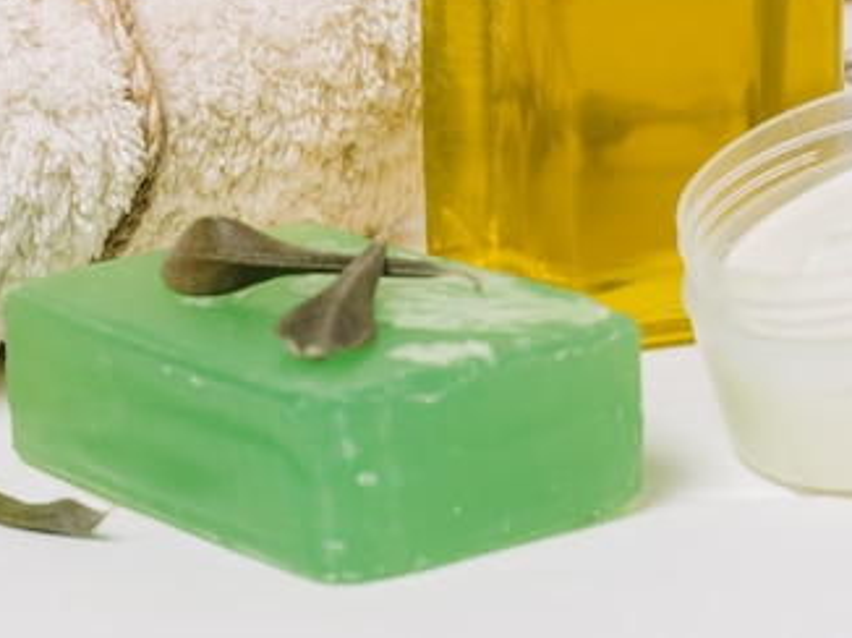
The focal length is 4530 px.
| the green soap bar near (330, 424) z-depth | 64.6 cm |
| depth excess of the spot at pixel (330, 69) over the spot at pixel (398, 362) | 12.8 cm |
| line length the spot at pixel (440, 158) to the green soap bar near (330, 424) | 12.6 cm |
